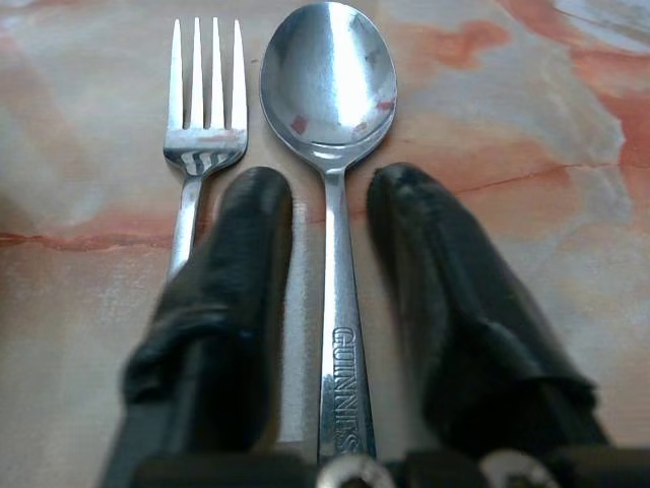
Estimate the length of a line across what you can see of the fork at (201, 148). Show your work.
Physical span ~ 2.3 cm
Endpoints: (164, 148), (245, 148)
Span in the image = 245 - 164 = 81 px
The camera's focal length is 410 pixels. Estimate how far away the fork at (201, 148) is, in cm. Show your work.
Distance from the camera = focal length * physical span / span in the image = 410 * 2.3 / 81 = 11.6 cm
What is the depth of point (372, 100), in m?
0.13
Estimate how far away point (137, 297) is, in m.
0.09
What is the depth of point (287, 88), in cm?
12.8
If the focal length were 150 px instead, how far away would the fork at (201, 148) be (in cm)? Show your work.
Distance from the camera = focal length * physical span / span in the image = 150 * 2.3 / 81 = 4.3 cm
